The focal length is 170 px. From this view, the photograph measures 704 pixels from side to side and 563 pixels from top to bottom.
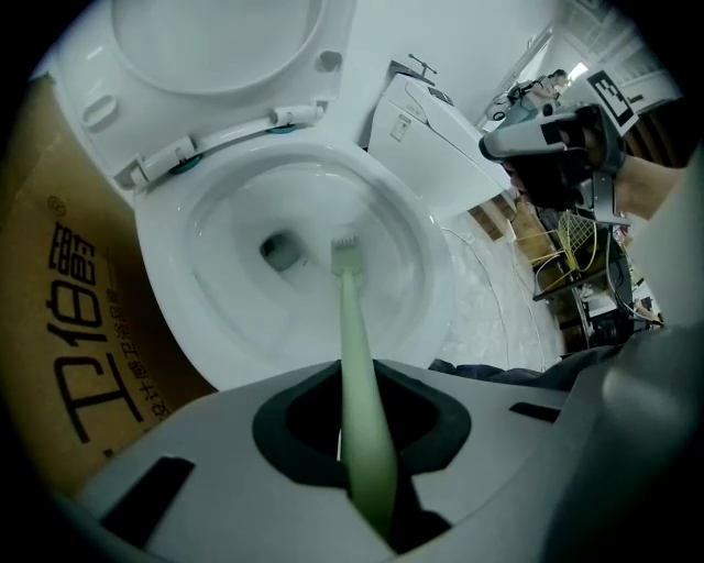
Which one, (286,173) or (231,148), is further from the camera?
(286,173)

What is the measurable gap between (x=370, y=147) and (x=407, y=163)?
8.61 inches

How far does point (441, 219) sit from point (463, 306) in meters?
0.437

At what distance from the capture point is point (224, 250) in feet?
0.757

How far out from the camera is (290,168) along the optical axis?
0.263m

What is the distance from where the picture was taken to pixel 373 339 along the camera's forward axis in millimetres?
218

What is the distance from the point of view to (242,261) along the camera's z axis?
0.870 ft

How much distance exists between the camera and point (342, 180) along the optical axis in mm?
276

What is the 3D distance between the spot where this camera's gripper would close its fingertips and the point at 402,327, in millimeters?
108

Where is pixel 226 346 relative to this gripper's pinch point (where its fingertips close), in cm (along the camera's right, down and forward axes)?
(-11.3, 0.1, 0.3)

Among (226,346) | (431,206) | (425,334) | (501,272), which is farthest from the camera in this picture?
(501,272)

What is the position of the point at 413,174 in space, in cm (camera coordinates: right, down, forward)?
(25.1, -44.6, 60.2)

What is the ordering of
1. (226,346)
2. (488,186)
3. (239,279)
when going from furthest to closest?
(488,186)
(239,279)
(226,346)

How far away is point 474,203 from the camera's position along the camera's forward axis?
0.585 metres

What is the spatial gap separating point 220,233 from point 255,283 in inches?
4.01

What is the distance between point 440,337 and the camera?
0.171m

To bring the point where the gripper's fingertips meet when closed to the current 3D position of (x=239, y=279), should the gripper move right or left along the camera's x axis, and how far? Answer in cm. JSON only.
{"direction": "left", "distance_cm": 18.9}

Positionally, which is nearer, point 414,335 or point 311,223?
point 414,335

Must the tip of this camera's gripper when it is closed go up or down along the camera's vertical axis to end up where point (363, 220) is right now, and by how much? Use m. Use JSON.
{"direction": "up", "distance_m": 0.165}

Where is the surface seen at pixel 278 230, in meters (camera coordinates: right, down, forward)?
(-0.165, -0.113, 0.346)

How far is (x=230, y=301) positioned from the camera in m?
0.190

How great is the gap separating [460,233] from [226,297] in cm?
111.0

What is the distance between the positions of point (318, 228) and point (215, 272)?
21.5 cm

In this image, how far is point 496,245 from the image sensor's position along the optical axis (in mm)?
992

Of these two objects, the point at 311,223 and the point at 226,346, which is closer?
the point at 226,346

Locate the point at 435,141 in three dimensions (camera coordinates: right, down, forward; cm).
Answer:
(28.9, -49.1, 44.6)

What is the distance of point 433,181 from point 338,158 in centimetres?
51.9
